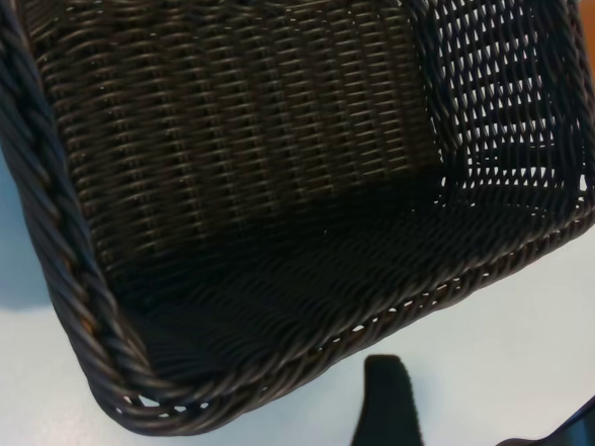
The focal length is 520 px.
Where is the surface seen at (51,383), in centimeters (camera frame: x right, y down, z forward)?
(-10.2, 6.6, 21.9)

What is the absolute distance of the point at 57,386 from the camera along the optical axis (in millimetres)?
221

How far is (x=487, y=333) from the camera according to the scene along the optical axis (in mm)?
371

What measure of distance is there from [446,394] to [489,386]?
0.043 metres

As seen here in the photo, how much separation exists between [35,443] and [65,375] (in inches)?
1.15

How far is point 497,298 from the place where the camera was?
1.235ft

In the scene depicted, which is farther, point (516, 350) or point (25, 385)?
point (516, 350)

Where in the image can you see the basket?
[79,278]

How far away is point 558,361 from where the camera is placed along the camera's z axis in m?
0.427

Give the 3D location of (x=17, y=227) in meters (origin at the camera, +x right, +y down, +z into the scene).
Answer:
(-0.113, 0.002, 0.212)

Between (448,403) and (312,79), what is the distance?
9.34 inches

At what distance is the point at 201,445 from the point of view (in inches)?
10.20

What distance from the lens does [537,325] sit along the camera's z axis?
0.404 metres

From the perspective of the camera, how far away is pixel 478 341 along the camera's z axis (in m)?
0.366

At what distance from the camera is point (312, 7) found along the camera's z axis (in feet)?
0.871

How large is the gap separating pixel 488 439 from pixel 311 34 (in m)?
0.310

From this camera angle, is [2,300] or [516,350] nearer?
[2,300]
